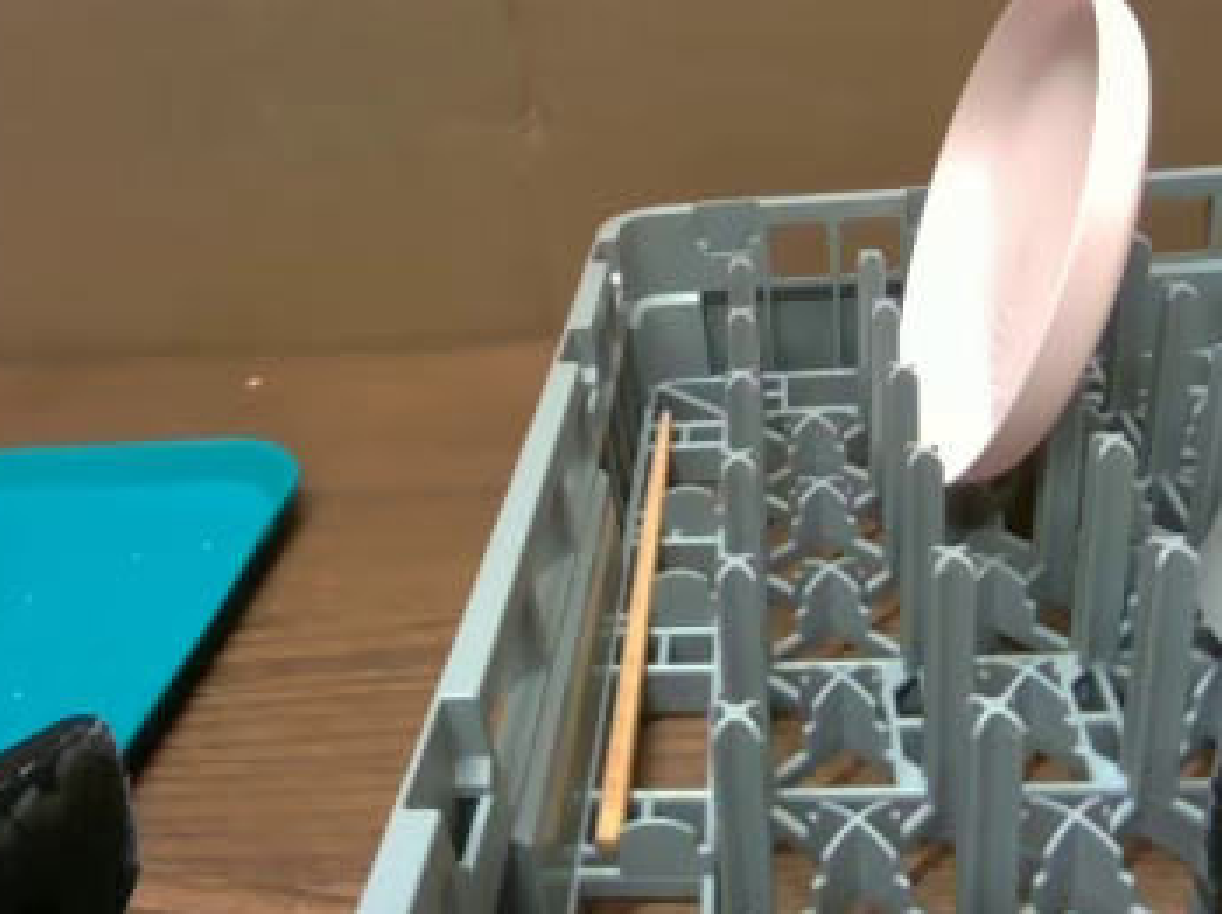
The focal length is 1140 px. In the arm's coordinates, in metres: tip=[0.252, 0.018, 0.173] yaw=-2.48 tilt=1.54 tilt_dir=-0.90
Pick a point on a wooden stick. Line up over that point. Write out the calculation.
Wooden stick: at (632, 632)
Going straight down, the gripper lands: below the image
Error right in the image ≈ -0.029 m
Error up in the image ≈ 0.225 m
Image right, in the arm's axes = (cos(yaw), sin(yaw)) = (cos(-2.48), sin(-2.48)) = (-0.789, -0.614)
Image up, in the arm's axes = (-sin(yaw), cos(yaw)) = (0.614, -0.789)
Move = error right × image right + error up × image up = -0.029 × (-0.789, -0.614) + 0.225 × (0.614, -0.789) = (0.161, -0.160) m
New position = tip + move = (0.252, 0.018) + (0.161, -0.160) = (0.413, -0.142) m
Length of the move = √(0.161² + (-0.160)²) = 0.227 m
Lined up already (within 0.02 m)? 0.227 ≥ 0.02, so no
